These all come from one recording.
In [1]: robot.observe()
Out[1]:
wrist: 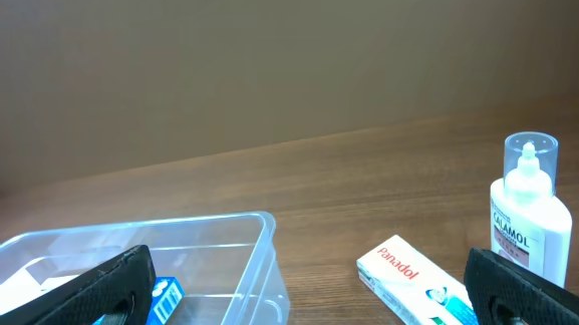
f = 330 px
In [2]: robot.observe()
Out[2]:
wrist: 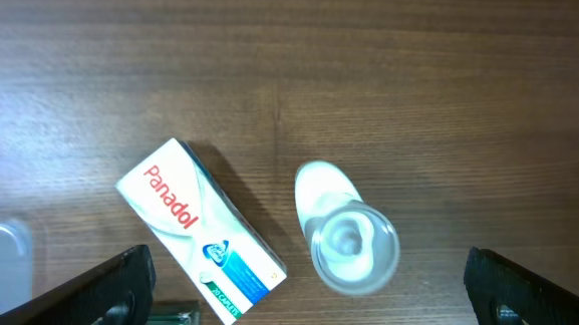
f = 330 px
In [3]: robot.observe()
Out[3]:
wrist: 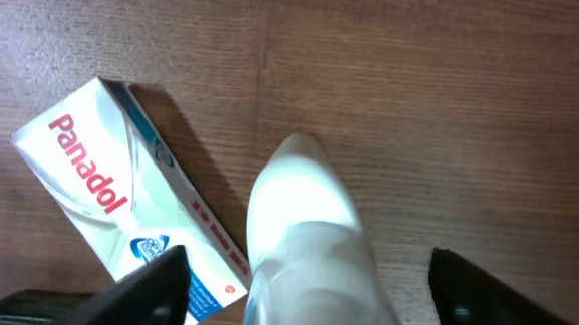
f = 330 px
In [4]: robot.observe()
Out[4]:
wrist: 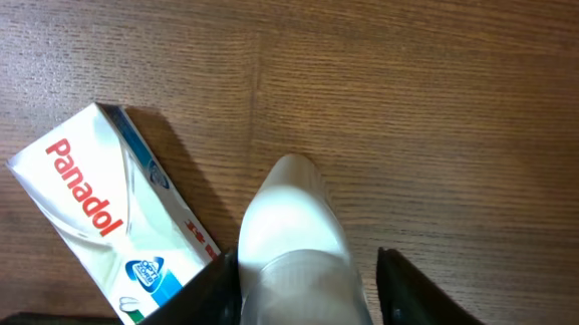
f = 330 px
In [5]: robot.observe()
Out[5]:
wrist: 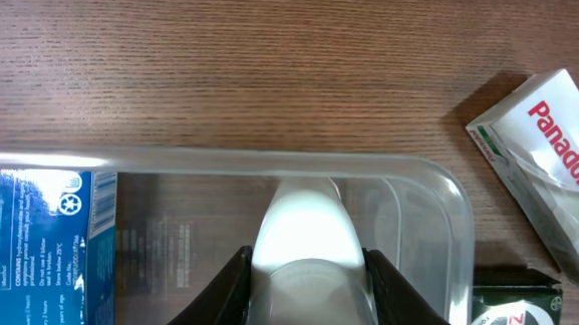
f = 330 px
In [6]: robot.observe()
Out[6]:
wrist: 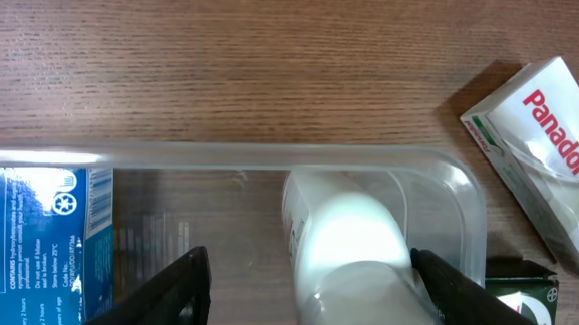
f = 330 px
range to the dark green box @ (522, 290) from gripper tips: 0.134m
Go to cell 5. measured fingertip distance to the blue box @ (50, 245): 0.119m
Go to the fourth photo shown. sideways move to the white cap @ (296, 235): 0.005m left
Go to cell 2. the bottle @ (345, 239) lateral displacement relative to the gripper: 0.009m right
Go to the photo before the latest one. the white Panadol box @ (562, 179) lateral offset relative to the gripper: 0.125m right
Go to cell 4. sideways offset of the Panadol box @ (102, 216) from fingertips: 0.096m left
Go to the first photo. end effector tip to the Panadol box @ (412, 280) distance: 0.202m
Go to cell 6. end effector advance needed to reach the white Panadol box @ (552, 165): 0.073m
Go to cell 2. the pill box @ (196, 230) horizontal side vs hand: left
